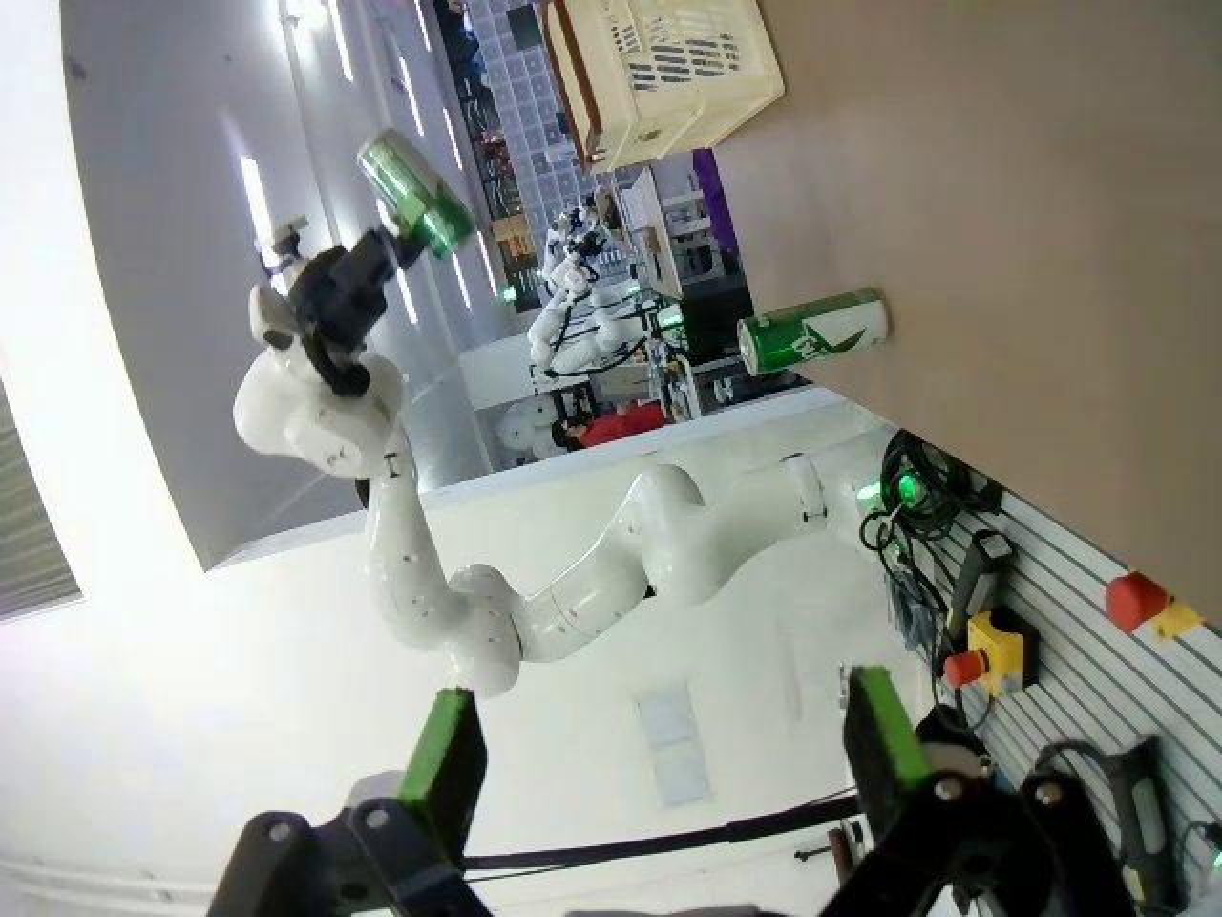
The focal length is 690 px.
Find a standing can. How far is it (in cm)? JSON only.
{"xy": [814, 335], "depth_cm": 57.4}
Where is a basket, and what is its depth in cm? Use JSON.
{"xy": [669, 79], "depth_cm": 60.9}
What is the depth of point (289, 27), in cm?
301.2
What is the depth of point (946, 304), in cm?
46.6
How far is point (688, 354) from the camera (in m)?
2.711
